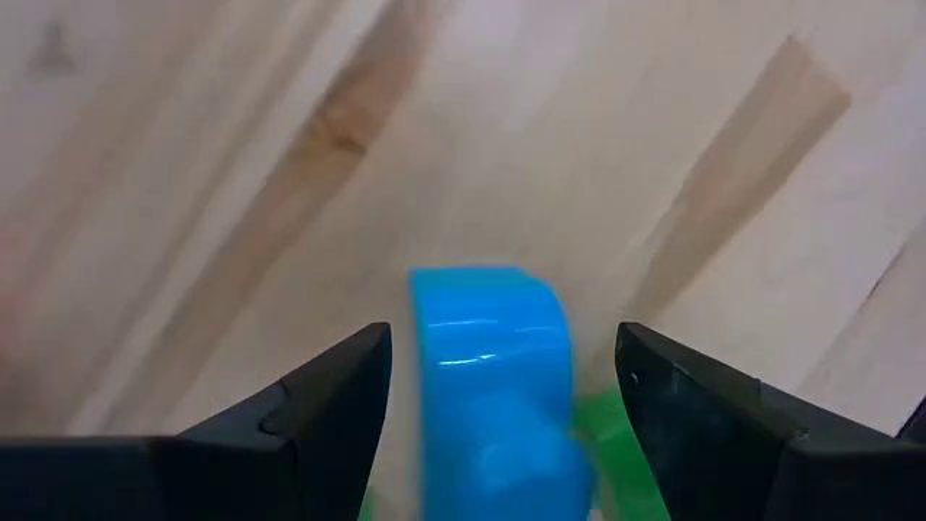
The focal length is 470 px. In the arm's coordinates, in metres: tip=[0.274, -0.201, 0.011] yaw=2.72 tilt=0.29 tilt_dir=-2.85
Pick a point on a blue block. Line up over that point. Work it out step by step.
Blue block: at (489, 379)
Where the gripper would land: (509, 346)
Offset right in the picture ≈ -0.007 m
Offset up in the picture ≈ -0.003 m
Picture right, in the arm's axes = (cos(yaw), sin(yaw)) = (cos(2.72), sin(2.72)) = (-0.912, 0.409)
Picture up, in the arm's axes = (-sin(yaw), cos(yaw)) = (-0.409, -0.912)
Move = offset right × picture right + offset up × picture up = -0.007 × (-0.912, 0.409) + (-0.003) × (-0.409, -0.912) = (0.008, 0.000) m
Goal = tip + move = (0.274, -0.201) + (0.008, 0.000) = (0.282, -0.201) m
Distance to move = √(0.008² + 0.000²) = 0.008 m
Lined up before the move (within 0.02 m)? 0.008 < 0.02, so yes
